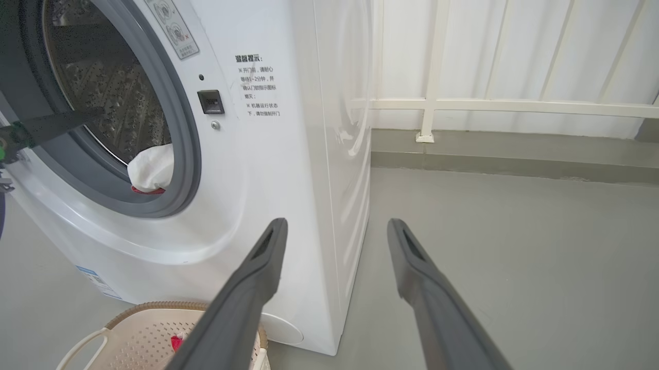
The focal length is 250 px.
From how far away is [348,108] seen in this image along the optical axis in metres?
0.33

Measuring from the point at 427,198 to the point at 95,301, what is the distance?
97.2 centimetres

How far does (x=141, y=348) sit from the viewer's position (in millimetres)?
429

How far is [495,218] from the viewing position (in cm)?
74.0

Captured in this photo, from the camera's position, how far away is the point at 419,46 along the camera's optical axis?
0.90 meters

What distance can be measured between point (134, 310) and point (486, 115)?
1.30 metres

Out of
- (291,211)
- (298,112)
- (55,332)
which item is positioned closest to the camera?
(298,112)

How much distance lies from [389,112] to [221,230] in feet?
2.94

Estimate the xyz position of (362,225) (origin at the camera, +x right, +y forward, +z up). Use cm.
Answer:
(9.1, 60.3, -9.9)

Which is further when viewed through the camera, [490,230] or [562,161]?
[562,161]

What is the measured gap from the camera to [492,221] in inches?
28.75

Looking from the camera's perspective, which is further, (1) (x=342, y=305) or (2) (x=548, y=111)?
(2) (x=548, y=111)

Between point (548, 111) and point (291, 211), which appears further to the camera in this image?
point (548, 111)

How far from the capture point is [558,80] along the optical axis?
86.1cm

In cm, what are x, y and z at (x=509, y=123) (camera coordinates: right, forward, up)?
(79.6, 105.3, 26.2)

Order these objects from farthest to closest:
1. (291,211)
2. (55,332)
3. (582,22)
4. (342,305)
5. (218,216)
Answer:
1. (582,22)
2. (55,332)
3. (342,305)
4. (218,216)
5. (291,211)

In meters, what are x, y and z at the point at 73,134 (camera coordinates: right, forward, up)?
(-0.402, 0.393, 0.081)

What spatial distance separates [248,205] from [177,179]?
104 millimetres

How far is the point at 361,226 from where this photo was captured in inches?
23.01

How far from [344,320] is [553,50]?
1.10 meters

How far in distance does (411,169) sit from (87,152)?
940 mm

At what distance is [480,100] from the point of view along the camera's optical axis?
0.91 meters

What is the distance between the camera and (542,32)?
80.3 cm
